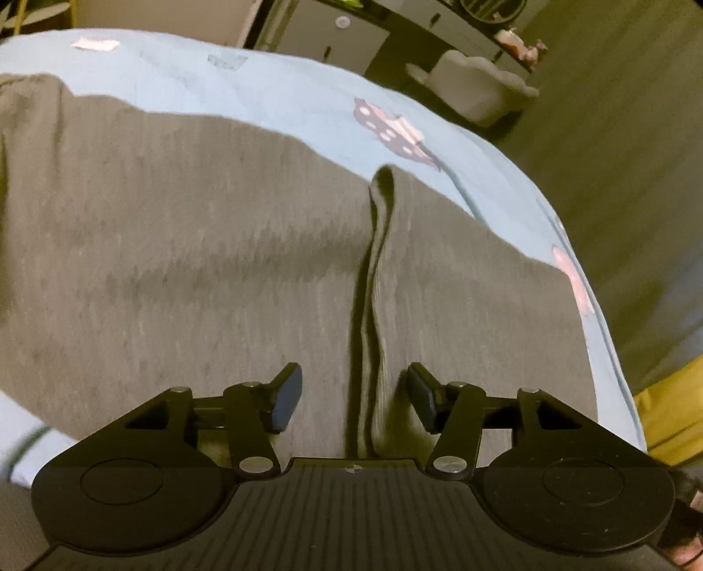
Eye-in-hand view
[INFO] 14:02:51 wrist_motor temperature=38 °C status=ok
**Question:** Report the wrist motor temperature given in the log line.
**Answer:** The wrist motor temperature is 38 °C.

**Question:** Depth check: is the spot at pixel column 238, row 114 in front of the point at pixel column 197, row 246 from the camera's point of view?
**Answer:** Nope.

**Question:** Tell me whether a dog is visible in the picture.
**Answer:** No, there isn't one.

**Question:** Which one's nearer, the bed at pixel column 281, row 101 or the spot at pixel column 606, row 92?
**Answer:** The bed at pixel column 281, row 101.

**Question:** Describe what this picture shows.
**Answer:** A black gripper is held over a grey-brown piece of fabric lying on a light blue patterned sheet, with furniture in the background.

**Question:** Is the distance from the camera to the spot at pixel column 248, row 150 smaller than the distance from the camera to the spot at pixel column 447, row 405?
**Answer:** Nope.

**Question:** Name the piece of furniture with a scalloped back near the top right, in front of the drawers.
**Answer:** A pale chair

